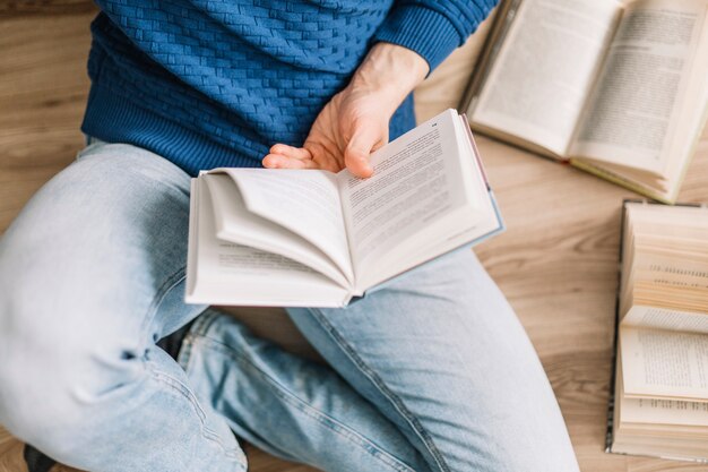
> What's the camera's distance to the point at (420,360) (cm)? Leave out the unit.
96.7
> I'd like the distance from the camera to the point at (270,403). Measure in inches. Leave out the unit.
41.1
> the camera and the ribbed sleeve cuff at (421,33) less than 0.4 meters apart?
no
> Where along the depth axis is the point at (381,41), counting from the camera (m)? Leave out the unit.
0.967
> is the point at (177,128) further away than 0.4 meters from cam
yes
